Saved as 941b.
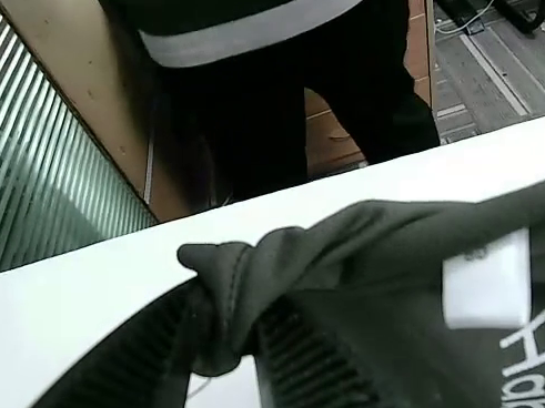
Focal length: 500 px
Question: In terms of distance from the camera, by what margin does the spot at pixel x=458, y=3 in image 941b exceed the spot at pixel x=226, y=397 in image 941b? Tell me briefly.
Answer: Around 148.4 cm, I think.

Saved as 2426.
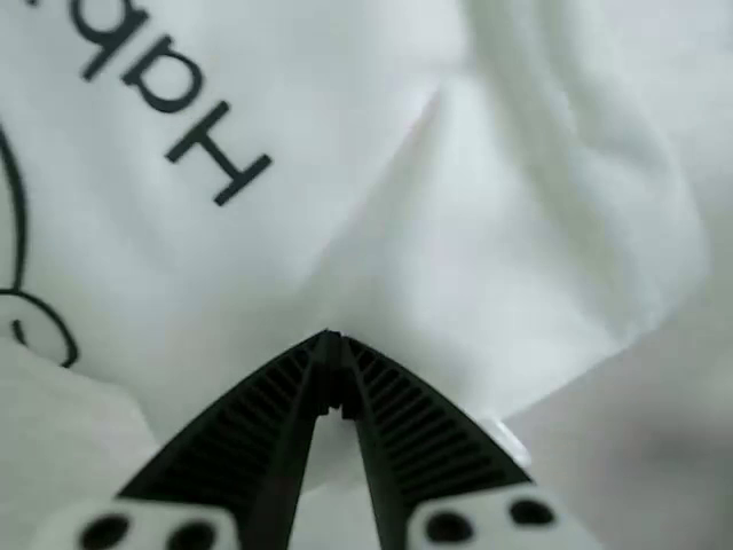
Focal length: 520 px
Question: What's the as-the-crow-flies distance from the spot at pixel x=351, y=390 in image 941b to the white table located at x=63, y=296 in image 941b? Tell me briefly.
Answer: Around 51.0 cm, point to point.

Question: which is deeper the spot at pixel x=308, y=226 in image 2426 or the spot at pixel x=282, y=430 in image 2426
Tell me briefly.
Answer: The spot at pixel x=308, y=226 in image 2426, I'd say.

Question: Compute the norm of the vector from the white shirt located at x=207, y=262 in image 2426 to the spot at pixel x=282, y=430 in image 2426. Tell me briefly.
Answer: 6.2 cm

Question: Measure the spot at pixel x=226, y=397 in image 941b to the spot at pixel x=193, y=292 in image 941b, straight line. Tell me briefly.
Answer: Somewhere around 33.3 cm.

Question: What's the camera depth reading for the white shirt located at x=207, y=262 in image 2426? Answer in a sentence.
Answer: Its depth is about 14.3 cm.

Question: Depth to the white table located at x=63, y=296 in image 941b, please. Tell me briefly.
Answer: Around 53.5 cm.

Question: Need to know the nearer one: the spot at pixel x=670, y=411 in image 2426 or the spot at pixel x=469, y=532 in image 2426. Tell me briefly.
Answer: The spot at pixel x=469, y=532 in image 2426, I think.

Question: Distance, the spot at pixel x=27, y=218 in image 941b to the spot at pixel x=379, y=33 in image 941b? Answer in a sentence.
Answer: The distance is about 65.6 cm.

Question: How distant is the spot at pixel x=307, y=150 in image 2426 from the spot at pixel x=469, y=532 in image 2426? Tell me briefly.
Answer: Roughly 9.0 cm.

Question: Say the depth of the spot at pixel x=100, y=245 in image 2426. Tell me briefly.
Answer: 14.1 cm from the camera.

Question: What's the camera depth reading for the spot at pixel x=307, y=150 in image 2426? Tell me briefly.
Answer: About 12.8 cm.

